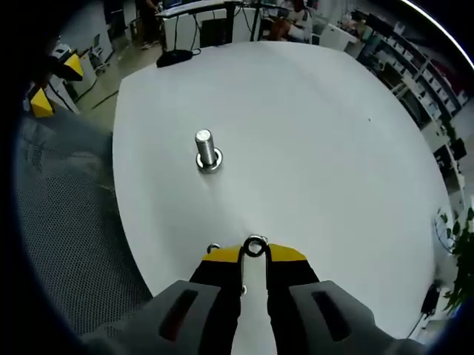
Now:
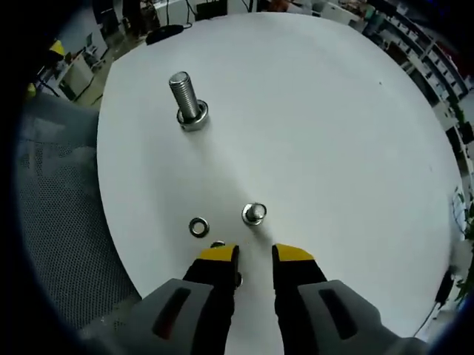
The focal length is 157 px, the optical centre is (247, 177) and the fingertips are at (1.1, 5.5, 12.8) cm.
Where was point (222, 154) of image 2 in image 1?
[233, 196]
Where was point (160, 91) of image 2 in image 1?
[173, 120]
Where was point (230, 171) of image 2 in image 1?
[239, 210]
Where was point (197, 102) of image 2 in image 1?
[214, 151]
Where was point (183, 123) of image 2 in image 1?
[201, 168]
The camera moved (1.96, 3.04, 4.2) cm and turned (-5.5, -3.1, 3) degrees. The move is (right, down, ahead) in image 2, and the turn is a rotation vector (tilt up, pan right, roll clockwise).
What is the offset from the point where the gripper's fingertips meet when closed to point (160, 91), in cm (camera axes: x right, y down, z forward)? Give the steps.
Match in image 1: (173, 120)
Lens distortion: too large to triangulate
Depth by eye ≈ 18.5 cm
Right of the camera ≈ -13.3 cm
Down from the camera ≈ -13.1 cm
Offset = (right, down, depth) - fingertips = (-13.3, -13.1, 18.5) - (1.1, 5.5, 12.8) = (-14.4, -18.6, 5.7) cm
Between the fingers? no
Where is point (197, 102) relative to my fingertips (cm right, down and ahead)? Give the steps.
Match in image 1: (214, 151)
Lens distortion: too large to triangulate
Depth by eye ≈ 14.0 cm
Right of the camera ≈ -5.1 cm
Down from the camera ≈ -7.6 cm
Offset = (right, down, depth) - fingertips = (-5.1, -7.6, 14.0) - (1.1, 5.5, 12.8) = (-6.2, -13.1, 1.2) cm
Between the fingers? no
